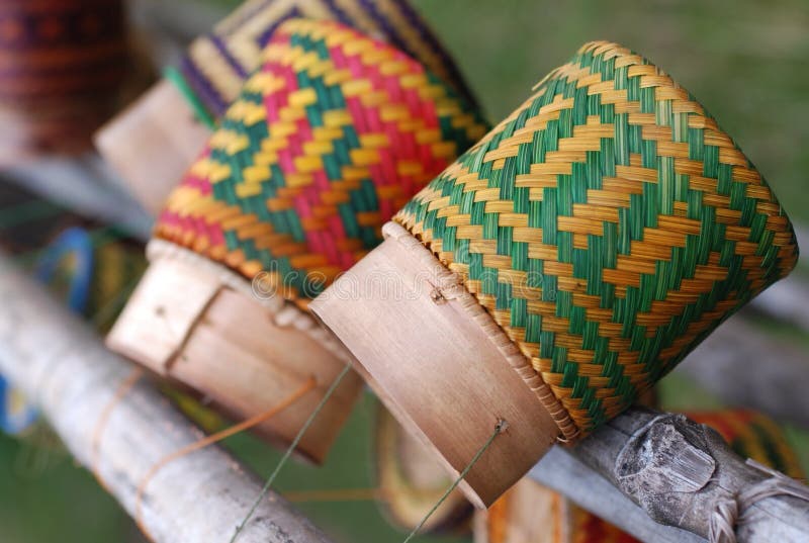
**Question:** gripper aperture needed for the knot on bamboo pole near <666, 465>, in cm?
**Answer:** about 2.5 cm

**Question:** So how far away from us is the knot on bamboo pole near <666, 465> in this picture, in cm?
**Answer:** about 30.8 cm

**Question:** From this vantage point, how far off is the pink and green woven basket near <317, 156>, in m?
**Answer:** about 0.375 m

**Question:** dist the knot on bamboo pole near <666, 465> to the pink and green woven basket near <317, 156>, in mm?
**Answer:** about 145 mm

